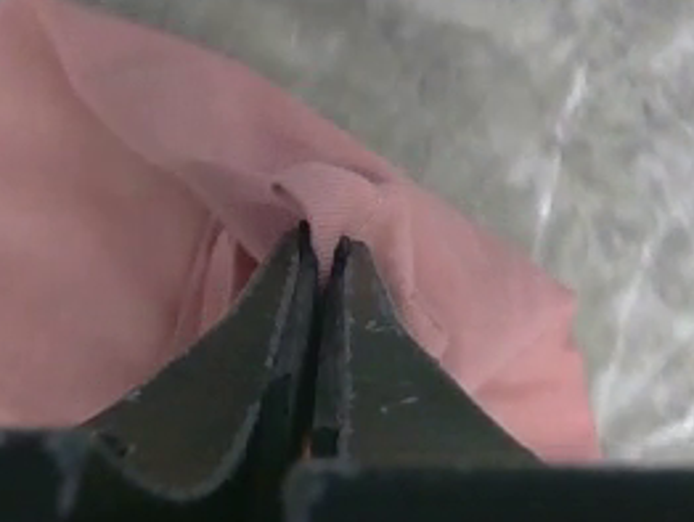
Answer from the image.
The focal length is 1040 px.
Operator: Find which of the point at x=38, y=329 and the point at x=568, y=149 lies farther from the camera.
Robot: the point at x=568, y=149
Operator: Camera distance of the point at x=422, y=181?
Robot: roughly 0.234 m
Operator: What's the z-distance of the point at x=107, y=396 from the camera?
Robot: roughly 0.222 m
Operator: I'm checking: the point at x=189, y=308 further than 0.5 m from the camera?
Robot: no
Operator: How distant is the point at x=38, y=329 from the point at x=422, y=181?
Robot: roughly 0.088 m
Operator: Estimate the true distance between the point at x=568, y=149 and the point at x=192, y=313.
Robot: roughly 0.096 m
Operator: Quick one: depth of the point at x=192, y=313?
Robot: roughly 0.221 m
